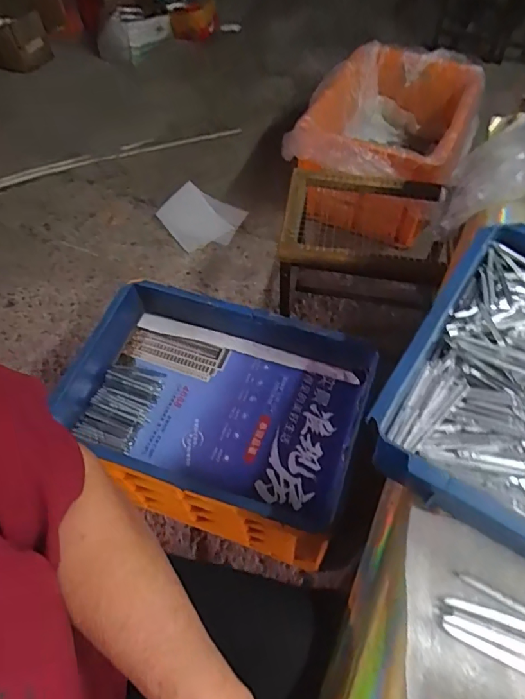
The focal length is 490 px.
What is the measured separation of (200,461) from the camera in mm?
701

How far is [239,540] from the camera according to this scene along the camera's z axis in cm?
86.3

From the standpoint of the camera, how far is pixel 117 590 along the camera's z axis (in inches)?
11.45

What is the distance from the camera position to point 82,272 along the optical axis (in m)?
1.175

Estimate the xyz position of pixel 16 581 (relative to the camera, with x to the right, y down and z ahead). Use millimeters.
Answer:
(-121, 114, 239)

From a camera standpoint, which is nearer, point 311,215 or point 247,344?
point 247,344

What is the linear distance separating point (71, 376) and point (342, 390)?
0.415 meters

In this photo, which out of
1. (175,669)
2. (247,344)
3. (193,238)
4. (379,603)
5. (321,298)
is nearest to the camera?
(175,669)

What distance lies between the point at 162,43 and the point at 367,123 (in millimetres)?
637

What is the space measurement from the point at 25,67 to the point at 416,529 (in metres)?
1.521

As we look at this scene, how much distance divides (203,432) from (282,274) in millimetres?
327

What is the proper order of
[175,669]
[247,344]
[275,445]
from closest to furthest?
[175,669] → [275,445] → [247,344]

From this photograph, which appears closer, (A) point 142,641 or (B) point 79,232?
(A) point 142,641

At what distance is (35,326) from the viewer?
110.2 cm

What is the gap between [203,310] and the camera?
2.523ft

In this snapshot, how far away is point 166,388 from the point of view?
75.0 cm

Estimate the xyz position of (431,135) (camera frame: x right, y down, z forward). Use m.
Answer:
(0.459, -0.583, 1.326)

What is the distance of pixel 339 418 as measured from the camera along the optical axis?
0.719 metres

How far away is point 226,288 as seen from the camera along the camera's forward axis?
3.903ft

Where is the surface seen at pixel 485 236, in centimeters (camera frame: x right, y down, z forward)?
(20.9, -10.6, 45.9)

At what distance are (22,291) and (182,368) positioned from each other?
57.2 cm

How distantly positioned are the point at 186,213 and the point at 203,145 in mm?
278

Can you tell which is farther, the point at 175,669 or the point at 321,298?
the point at 321,298
